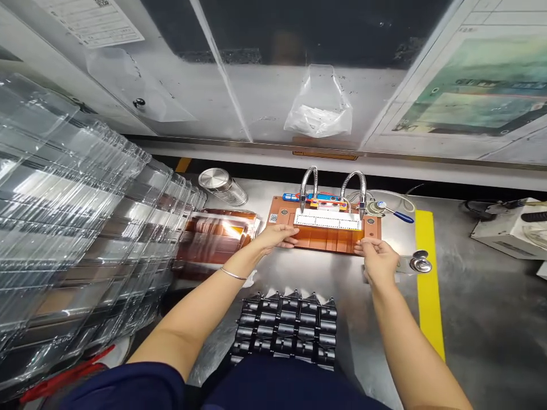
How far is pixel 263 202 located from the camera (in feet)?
2.157

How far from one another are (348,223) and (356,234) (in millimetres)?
54

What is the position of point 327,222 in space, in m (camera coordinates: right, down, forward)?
(0.137, 0.060, 0.446)

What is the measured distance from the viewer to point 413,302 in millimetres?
461

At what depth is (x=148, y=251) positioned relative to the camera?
42.9 centimetres

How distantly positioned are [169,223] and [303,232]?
1.114ft

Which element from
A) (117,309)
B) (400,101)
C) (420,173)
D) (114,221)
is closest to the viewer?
(400,101)

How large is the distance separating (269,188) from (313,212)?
9.77 inches

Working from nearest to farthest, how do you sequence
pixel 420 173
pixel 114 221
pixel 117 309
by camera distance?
1. pixel 114 221
2. pixel 117 309
3. pixel 420 173

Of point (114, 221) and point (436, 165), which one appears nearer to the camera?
point (114, 221)

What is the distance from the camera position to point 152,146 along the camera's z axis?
0.481m

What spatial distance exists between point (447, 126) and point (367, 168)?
0.197 metres

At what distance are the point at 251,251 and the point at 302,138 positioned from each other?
0.316 metres

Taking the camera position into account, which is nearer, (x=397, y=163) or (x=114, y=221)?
(x=114, y=221)

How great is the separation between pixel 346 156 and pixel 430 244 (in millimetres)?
437

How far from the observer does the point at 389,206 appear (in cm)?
55.1

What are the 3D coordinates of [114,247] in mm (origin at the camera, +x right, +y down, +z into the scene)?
(-285, 102, 343)

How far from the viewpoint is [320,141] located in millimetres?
341

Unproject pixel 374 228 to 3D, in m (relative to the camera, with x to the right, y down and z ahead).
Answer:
(0.264, 0.082, 0.455)

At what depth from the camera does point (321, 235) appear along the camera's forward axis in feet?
1.522

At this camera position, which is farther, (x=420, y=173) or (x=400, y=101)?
(x=420, y=173)

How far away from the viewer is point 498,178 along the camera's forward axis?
16.83 inches

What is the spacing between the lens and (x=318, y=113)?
0.249m
